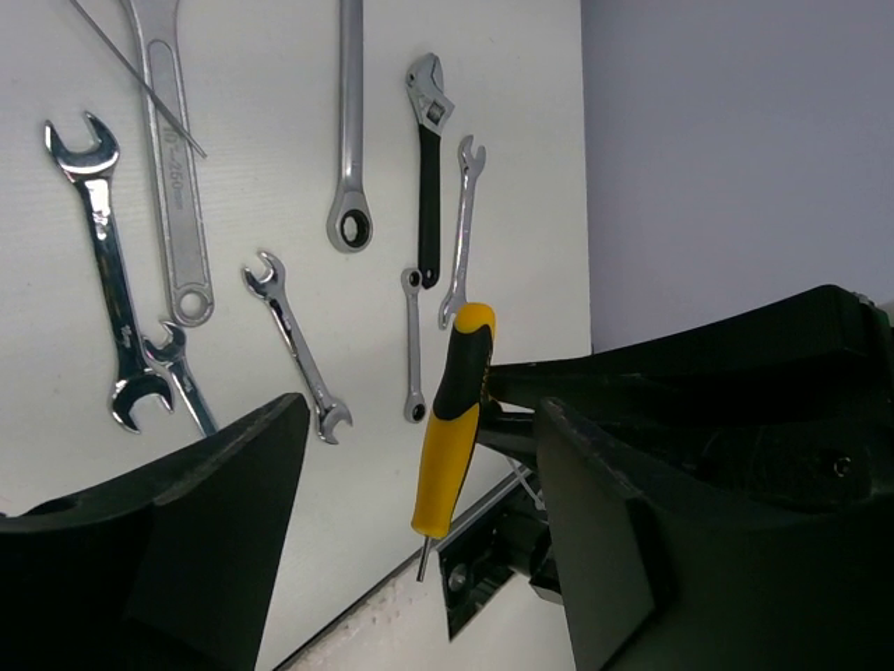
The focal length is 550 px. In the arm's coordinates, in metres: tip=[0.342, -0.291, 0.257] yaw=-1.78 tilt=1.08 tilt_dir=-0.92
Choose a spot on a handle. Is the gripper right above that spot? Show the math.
Handle: at (454, 421)
Where the gripper would land: (102, 334)
Offset right in the image ~ 0.015 m
Offset up in the image ~ -0.008 m
Image right, in the arm's axes = (cos(yaw), sin(yaw)) = (cos(-1.78), sin(-1.78)) = (-0.208, -0.978)
Image up, in the arm's axes = (-sin(yaw), cos(yaw)) = (0.978, -0.208)
Move = offset right * image right + offset up * image up = 0.015 * (-0.208, -0.978) + (-0.008) * (0.978, -0.208) = (-0.011, -0.013) m
Target = tip + move = (0.342, -0.291) + (-0.011, -0.013) = (0.331, -0.304) m
Distance to move = sqrt((-0.011)**2 + (-0.013)**2) = 0.017 m
Lined up (within 0.02 m)? 0.017 < 0.02, so yes
